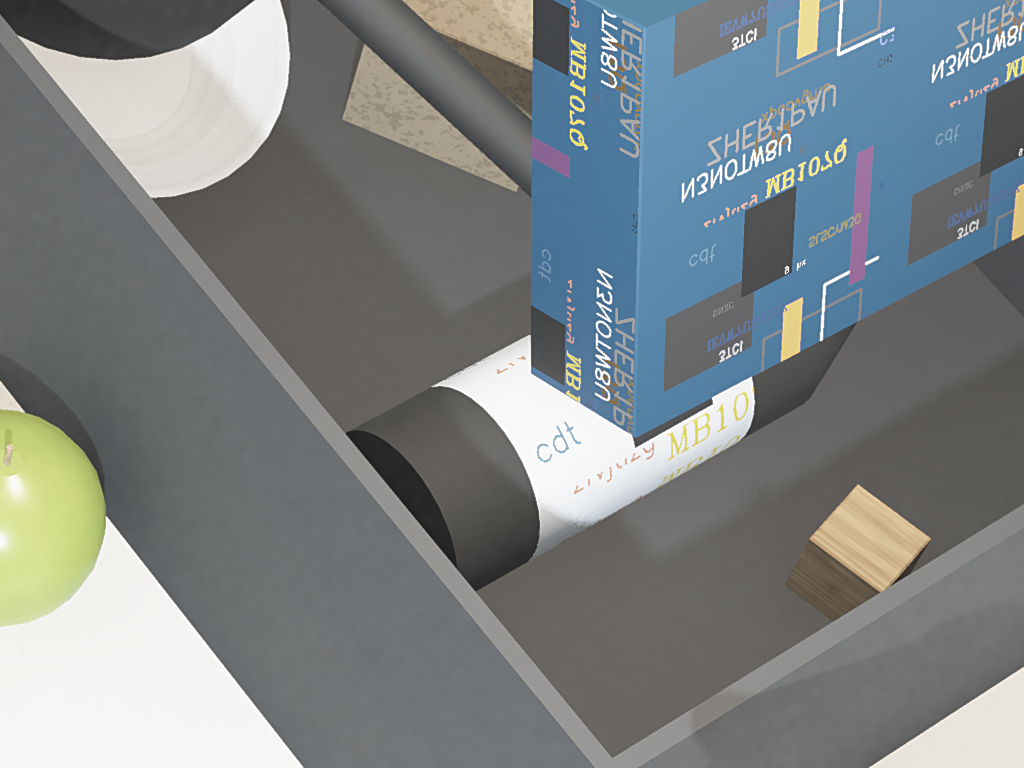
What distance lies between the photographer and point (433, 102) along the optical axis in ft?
4.503

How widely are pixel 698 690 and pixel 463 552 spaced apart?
0.121 m

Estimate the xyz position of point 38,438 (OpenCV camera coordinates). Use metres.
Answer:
(-0.171, 0.020, 1.305)

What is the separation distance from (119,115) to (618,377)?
0.264m

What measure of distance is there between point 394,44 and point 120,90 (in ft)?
0.468

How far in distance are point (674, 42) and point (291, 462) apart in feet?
0.637

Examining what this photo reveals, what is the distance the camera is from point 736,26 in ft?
4.116

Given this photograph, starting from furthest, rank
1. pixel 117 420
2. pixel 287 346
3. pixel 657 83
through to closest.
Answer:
1. pixel 287 346
2. pixel 117 420
3. pixel 657 83

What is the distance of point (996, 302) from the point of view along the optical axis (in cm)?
153.4

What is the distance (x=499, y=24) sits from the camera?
1.460 m

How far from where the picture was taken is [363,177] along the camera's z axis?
149.5 centimetres

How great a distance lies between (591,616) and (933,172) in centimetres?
21.5

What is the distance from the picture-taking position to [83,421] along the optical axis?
1357 mm

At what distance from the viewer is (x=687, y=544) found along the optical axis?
1426 mm

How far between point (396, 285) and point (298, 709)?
0.221 metres

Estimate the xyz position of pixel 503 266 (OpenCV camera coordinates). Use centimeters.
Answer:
(-0.3, -4.8, 148.5)

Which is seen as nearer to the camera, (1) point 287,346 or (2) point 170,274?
(2) point 170,274

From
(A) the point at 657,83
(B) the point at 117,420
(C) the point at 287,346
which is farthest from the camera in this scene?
(C) the point at 287,346

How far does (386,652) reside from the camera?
1.242 metres

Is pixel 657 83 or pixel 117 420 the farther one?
pixel 117 420

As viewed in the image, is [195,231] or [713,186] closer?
[713,186]

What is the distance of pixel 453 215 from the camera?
1495 mm

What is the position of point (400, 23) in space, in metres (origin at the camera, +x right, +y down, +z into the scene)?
(-0.042, -0.136, 1.368)
